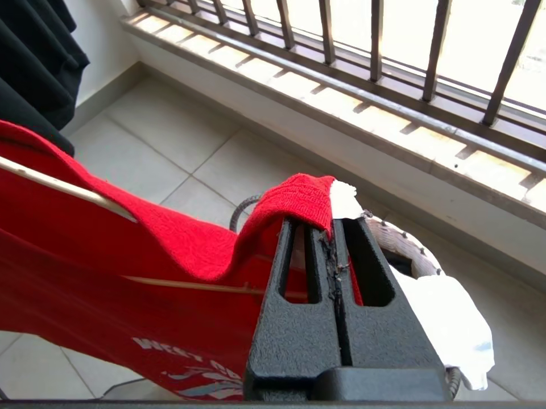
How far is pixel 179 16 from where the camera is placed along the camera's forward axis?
118.2 centimetres

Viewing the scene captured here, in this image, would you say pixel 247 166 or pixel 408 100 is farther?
pixel 247 166

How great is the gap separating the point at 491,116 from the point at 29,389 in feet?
4.129

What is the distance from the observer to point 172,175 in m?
1.261

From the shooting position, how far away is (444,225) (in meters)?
0.888

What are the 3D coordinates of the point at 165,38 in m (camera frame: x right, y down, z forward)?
(-0.344, -0.534, 1.203)

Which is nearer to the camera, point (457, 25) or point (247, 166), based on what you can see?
point (457, 25)

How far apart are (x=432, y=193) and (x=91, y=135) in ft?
4.178

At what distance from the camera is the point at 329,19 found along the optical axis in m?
0.786

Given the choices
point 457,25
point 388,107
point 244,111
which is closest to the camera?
point 457,25

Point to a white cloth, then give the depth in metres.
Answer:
(447, 330), 0.481 metres

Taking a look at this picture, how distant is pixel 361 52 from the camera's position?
0.851 m

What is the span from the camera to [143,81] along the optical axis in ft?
5.196

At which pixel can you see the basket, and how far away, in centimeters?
[407,244], 59.6 centimeters

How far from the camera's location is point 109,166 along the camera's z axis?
135.3 cm

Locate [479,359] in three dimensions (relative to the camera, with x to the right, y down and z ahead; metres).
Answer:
(0.274, 0.206, 0.473)

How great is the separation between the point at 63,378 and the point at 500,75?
3.924 feet

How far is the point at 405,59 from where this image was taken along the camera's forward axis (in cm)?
77.5

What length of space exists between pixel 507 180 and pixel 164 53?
3.730 feet
